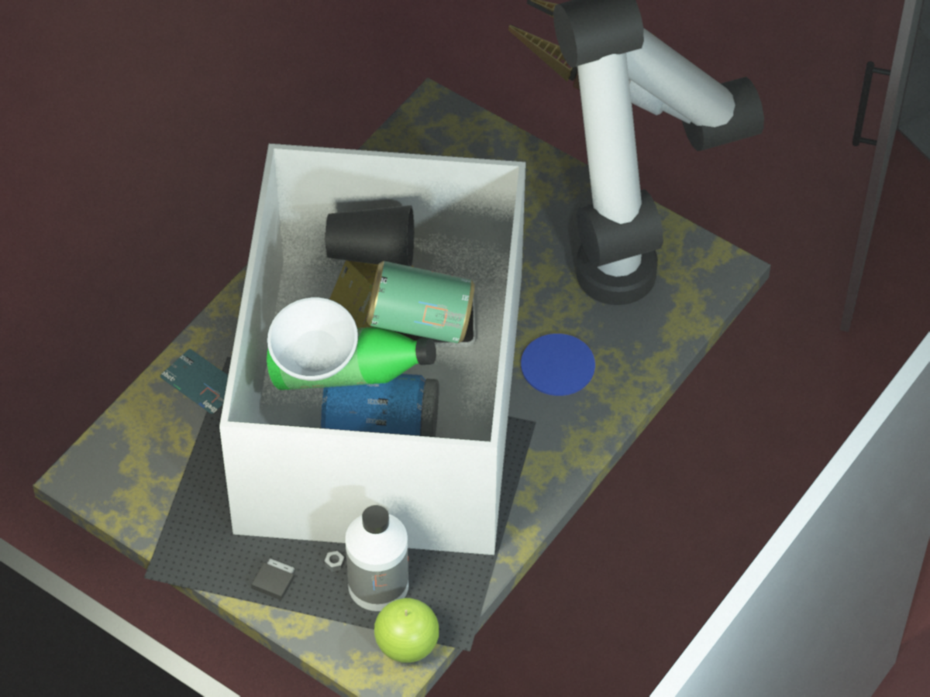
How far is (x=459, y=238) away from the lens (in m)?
3.251

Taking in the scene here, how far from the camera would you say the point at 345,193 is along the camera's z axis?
10.497 feet

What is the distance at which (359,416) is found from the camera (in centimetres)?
310.2

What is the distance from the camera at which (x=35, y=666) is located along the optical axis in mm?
2872

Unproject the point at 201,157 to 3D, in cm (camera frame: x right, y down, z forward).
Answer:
(-42.5, -30.8, 435.8)

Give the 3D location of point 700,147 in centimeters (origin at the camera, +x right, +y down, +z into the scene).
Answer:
(29.2, -25.0, 335.6)

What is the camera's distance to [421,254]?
10.769 ft

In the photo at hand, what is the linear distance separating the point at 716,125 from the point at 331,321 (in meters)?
0.591

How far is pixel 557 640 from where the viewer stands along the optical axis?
3.839 metres

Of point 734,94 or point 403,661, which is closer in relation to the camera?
point 403,661

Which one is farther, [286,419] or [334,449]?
[286,419]

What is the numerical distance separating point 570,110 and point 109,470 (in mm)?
1501

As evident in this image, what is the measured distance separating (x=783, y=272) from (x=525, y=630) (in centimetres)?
76.5

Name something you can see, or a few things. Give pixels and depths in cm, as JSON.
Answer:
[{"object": "bottle", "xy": [377, 558], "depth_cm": 295.2}, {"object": "can", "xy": [421, 302], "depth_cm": 300.4}]

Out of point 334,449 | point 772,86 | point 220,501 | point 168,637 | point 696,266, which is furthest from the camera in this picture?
point 772,86

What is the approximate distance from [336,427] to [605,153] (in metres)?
0.447

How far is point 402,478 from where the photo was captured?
296.6cm

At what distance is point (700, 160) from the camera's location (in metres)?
4.358
